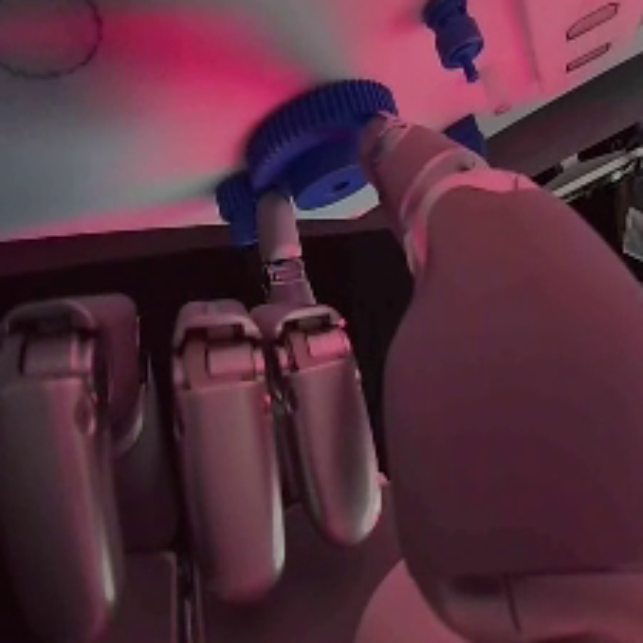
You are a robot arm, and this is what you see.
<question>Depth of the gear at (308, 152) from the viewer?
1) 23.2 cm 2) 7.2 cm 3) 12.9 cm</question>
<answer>3) 12.9 cm</answer>
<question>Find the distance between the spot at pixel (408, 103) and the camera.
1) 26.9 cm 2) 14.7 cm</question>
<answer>2) 14.7 cm</answer>
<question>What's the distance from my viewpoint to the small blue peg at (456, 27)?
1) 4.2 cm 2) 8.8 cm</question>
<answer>2) 8.8 cm</answer>
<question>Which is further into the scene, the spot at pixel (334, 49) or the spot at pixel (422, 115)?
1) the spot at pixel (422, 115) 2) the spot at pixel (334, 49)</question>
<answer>1) the spot at pixel (422, 115)</answer>
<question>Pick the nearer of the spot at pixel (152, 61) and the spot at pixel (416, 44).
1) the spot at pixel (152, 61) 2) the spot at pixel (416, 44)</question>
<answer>1) the spot at pixel (152, 61)</answer>
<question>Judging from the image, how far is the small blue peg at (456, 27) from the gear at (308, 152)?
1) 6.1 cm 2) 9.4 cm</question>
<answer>1) 6.1 cm</answer>
